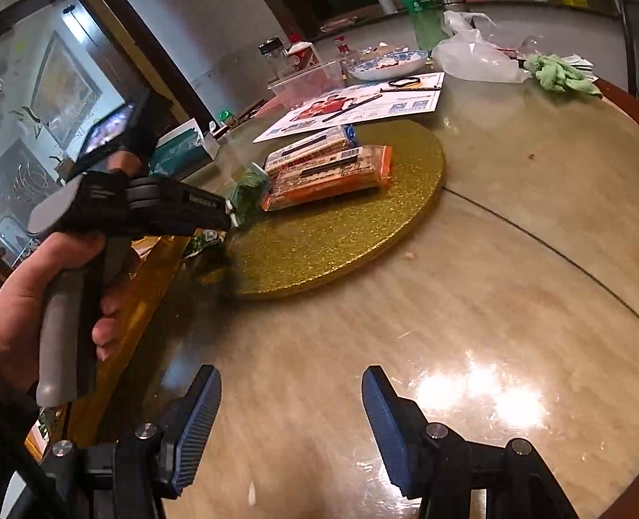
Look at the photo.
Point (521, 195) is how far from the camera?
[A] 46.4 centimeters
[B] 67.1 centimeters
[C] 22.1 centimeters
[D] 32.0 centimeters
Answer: C
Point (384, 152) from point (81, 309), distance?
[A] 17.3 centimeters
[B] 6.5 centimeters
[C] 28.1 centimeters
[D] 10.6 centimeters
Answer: C
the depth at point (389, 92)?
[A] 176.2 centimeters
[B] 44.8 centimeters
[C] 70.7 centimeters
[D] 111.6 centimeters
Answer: B
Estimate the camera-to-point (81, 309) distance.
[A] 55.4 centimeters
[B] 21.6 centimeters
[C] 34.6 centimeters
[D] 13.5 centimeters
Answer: D
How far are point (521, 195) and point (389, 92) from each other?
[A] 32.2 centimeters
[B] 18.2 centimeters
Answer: A
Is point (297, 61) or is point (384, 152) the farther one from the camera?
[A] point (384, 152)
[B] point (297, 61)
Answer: B
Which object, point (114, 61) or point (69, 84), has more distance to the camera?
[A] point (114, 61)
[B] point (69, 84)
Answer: B
